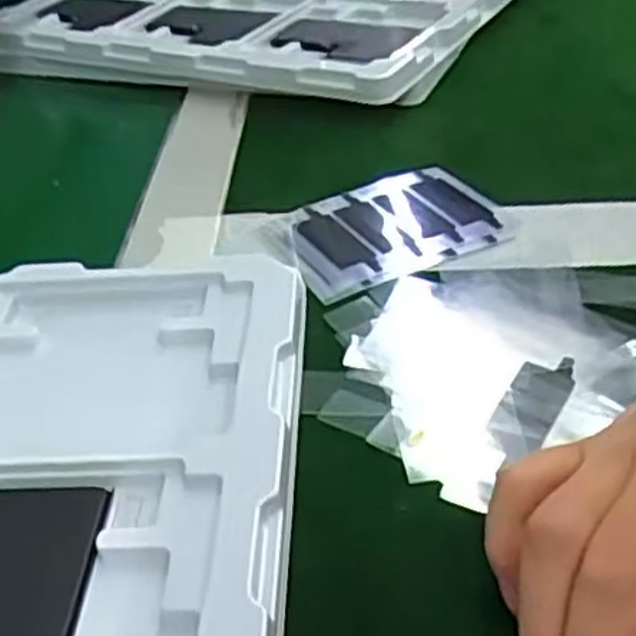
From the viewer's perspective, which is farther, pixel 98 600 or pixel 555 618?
pixel 98 600

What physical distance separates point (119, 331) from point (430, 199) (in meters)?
0.162

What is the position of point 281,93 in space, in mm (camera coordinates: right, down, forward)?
(-21, -129, 506)

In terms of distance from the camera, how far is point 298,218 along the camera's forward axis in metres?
0.407

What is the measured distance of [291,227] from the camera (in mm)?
402

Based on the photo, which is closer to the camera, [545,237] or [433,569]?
[433,569]

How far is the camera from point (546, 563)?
20.8 centimetres

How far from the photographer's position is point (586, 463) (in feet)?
0.760

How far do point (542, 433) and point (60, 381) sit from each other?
0.171 meters

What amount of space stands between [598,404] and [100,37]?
0.395m

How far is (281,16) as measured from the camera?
0.579 meters

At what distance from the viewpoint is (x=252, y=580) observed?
8.98 inches

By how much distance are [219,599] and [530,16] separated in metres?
0.473

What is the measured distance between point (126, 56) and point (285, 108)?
107 mm

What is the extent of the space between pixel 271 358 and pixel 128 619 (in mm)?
104

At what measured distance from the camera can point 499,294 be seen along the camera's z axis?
1.167 ft

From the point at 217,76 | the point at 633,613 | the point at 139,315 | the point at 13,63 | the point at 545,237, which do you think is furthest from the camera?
the point at 13,63

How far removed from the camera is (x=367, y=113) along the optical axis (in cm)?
47.9

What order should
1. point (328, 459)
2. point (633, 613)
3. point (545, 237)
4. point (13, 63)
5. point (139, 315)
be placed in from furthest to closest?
point (13, 63) → point (545, 237) → point (139, 315) → point (328, 459) → point (633, 613)

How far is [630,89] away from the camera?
0.485m

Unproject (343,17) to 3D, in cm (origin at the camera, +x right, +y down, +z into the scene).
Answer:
(1.6, -19.2, 56.5)

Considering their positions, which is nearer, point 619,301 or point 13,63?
point 619,301

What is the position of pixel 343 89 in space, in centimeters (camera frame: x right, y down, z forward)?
(1.3, -12.3, 47.4)
